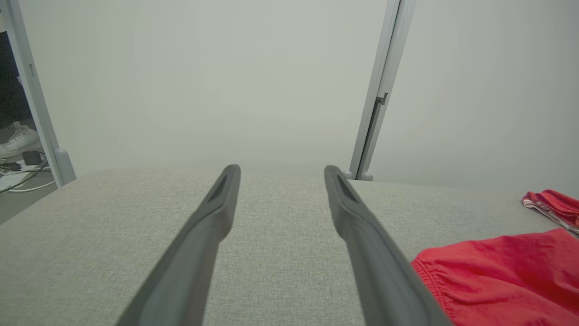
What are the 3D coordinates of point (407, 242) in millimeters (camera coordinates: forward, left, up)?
(285, -154, -109)

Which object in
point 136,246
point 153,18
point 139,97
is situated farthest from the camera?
point 139,97

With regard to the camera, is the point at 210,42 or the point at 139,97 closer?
the point at 210,42

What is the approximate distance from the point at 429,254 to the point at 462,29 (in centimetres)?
63.1

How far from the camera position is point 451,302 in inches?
8.01

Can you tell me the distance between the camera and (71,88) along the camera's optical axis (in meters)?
0.627

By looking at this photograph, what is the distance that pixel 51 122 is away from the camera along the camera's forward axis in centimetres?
67.6

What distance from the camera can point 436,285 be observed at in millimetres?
213

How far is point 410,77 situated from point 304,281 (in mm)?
623

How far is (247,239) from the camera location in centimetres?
27.0

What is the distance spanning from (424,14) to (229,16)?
503 mm

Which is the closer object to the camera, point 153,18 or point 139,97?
point 153,18

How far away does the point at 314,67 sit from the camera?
1.994ft

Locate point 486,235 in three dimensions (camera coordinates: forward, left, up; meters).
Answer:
(0.310, -0.285, -0.111)

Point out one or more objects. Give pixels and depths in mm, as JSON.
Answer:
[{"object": "red garment", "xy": [497, 271], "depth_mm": 225}]

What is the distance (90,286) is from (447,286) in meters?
0.349

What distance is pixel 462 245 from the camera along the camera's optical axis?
258mm

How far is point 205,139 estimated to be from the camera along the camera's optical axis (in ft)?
2.286
